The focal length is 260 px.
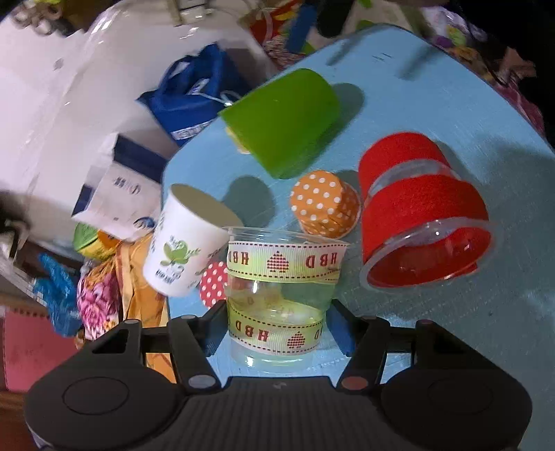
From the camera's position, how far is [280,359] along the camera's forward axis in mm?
123

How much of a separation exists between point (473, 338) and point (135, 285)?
910 millimetres

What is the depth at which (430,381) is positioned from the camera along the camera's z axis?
0.06 meters

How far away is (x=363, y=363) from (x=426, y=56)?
28.5cm

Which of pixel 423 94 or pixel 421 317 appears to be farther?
pixel 423 94

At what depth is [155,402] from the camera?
5.1 cm

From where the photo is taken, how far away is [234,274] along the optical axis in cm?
12.7

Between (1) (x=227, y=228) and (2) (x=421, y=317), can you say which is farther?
(1) (x=227, y=228)

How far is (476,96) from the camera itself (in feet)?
0.47

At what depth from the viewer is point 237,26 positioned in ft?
1.53

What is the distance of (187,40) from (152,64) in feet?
0.37

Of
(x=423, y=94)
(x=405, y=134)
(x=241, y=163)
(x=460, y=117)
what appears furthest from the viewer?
(x=241, y=163)

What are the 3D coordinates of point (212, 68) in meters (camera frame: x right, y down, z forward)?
(-0.163, -0.445, 0.516)

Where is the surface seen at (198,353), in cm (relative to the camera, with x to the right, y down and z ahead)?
(-2.5, 3.3, 7.3)

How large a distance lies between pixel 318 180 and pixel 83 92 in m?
0.76

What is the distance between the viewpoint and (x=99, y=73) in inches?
17.53

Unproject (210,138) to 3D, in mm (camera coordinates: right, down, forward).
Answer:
(-88, -141, 308)

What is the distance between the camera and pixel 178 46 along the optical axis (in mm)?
472

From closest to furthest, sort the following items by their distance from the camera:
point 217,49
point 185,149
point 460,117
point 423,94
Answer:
point 460,117
point 423,94
point 185,149
point 217,49

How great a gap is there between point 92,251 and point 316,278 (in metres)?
1.06

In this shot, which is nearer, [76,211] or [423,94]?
[423,94]

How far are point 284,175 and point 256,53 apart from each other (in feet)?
1.85

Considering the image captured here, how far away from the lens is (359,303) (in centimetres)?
16.2
